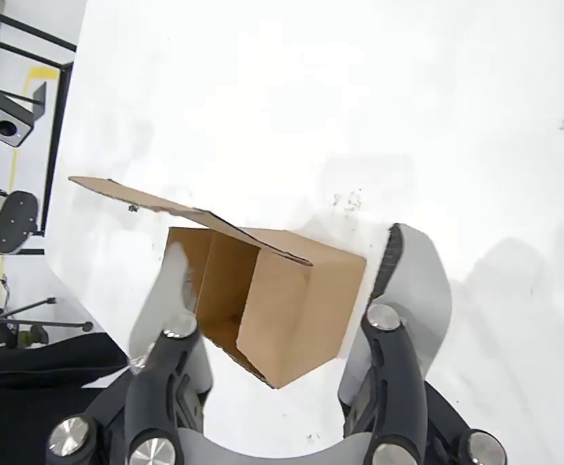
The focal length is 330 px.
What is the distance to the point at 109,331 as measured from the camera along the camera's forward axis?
1.526 feet

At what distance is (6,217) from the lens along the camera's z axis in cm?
29.2

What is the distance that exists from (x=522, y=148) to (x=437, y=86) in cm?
6.8

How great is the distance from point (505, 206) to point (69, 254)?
61.3 centimetres

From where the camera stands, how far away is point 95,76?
1.704ft

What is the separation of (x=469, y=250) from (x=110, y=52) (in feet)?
1.797

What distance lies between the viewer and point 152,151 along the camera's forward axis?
0.415m

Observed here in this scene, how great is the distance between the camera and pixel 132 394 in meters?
0.073

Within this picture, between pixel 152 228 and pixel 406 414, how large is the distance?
396mm

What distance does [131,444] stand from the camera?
0.202 feet

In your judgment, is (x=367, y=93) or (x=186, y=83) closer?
(x=367, y=93)

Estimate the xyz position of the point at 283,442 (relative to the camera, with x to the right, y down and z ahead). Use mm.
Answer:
(-1, 182, 278)

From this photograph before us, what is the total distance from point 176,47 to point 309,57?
0.200 m

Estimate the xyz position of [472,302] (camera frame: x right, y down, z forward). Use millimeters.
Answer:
(115, 44, 196)

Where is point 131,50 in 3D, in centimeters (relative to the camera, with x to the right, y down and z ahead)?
(-20.9, -24.9, 45.7)

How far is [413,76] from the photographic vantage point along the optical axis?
225mm

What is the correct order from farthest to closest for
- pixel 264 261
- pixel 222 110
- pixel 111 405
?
pixel 222 110 > pixel 264 261 > pixel 111 405

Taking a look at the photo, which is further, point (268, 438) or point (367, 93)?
point (268, 438)

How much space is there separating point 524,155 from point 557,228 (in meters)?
0.045

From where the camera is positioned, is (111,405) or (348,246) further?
(348,246)

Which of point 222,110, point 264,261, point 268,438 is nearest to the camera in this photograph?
point 264,261

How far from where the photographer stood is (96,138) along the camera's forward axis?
50.9cm

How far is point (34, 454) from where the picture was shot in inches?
27.58
